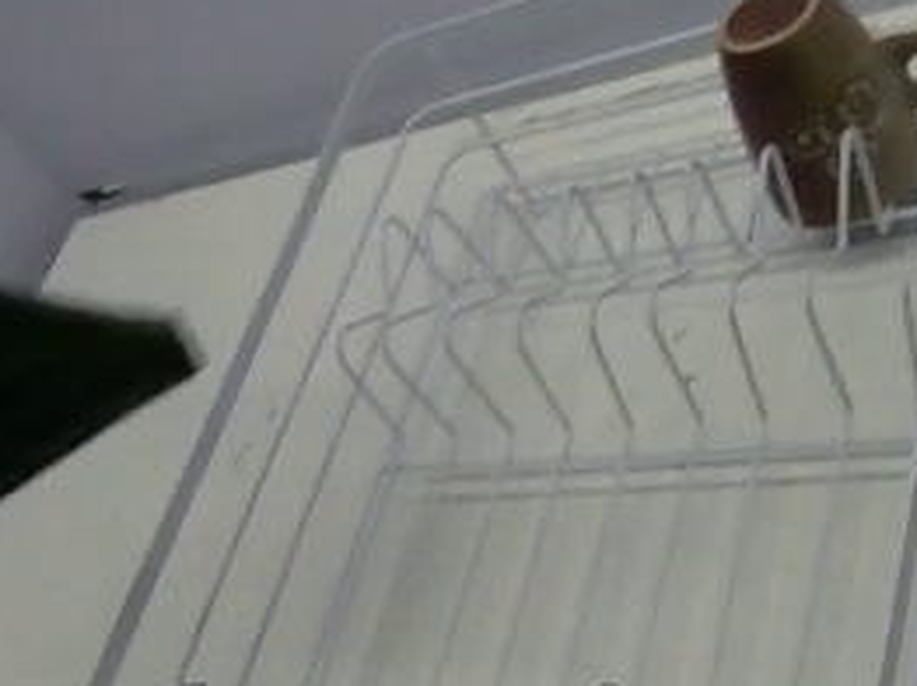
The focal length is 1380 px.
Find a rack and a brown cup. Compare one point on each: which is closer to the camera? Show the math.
Rack: at (652, 439), depth ≈ 58.4 cm
Brown cup: at (810, 78), depth ≈ 50.7 cm
Compare the depths: 50.7 < 58.4
Closer to the camera: brown cup
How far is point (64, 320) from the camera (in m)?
0.32
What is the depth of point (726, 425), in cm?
56.4
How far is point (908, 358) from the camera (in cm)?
53.1
